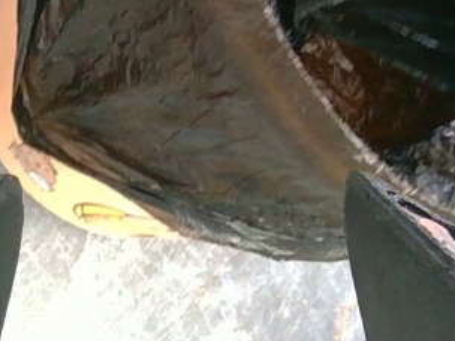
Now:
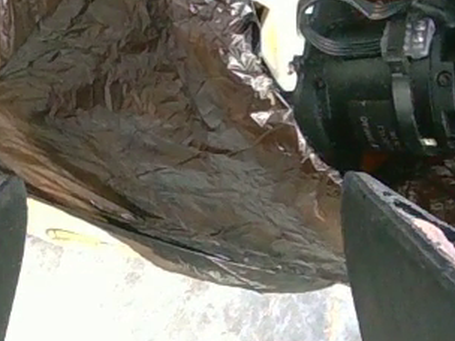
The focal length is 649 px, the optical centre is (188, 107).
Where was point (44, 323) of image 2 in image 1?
[66, 304]
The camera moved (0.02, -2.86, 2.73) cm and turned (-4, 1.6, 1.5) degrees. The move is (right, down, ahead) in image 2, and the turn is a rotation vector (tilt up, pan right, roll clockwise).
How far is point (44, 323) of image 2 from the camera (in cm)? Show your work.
Same point in image 1: (66, 304)
Lens distortion: small
Corrected for the turn = (66, 304) rotated by (4, -1.6, -1.5) degrees = (54, 260)
Shift in y = 260 - 323 = -63 px
Pixels from centre = 260 - 107 = 153 px
Depth = (focal length * move down - pixels from centre * move ahead) / shift = (649 * (-2.86) - 153 * 2.73) / (-63) = (-1856.14 - 417.69) / (-63) = -2273.83 / (-63) = 36.1 cm
